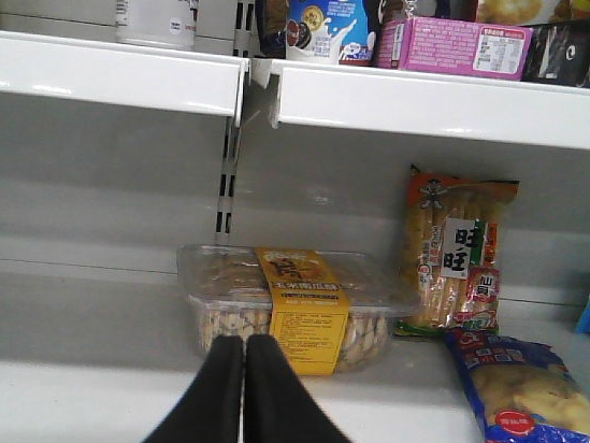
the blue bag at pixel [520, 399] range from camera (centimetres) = 49
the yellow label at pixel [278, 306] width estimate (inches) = 3
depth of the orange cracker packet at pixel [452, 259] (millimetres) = 650
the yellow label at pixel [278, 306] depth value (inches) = 20
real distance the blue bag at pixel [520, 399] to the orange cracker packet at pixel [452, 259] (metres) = 0.20
